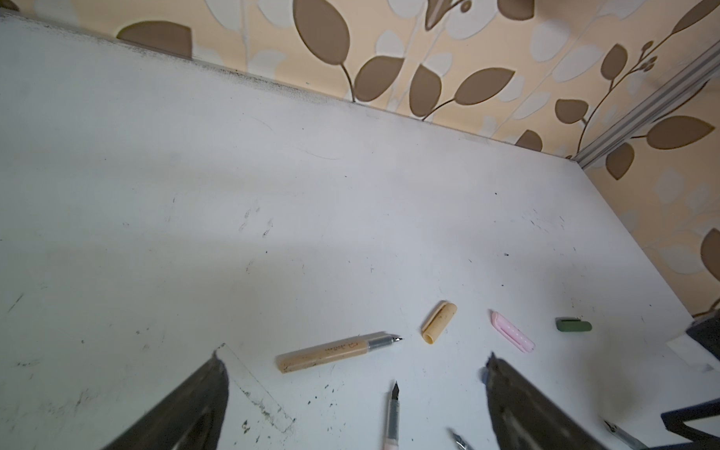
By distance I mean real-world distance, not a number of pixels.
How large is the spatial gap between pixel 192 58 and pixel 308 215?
1.079ft

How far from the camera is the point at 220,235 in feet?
0.887

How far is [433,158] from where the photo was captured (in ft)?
1.588

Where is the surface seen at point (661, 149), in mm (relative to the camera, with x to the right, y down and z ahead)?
(705, -164, 615)

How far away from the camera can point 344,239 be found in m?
0.322

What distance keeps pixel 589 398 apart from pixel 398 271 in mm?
280

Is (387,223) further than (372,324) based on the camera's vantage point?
Yes

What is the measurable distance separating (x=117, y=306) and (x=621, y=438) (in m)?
0.545

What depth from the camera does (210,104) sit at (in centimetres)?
36.1

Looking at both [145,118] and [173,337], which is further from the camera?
[145,118]

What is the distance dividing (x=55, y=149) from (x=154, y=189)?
96 mm

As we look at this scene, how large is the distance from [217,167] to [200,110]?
0.097 meters

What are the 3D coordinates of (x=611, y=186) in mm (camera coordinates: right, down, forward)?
(666, -96, 697)

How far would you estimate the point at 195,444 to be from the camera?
0.079 m

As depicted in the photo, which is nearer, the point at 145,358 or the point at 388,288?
the point at 145,358

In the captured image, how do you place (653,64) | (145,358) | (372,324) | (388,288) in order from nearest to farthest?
(145,358)
(372,324)
(388,288)
(653,64)

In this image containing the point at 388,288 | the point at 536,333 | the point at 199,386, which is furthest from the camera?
the point at 536,333

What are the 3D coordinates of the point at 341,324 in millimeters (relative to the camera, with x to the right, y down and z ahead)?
(-18, 94, 267)

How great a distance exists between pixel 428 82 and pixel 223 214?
0.439 m

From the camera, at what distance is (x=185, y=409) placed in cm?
7.2

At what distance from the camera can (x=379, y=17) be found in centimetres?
41.3

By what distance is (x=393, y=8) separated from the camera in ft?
1.337

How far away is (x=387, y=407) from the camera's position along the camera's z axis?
0.241 metres
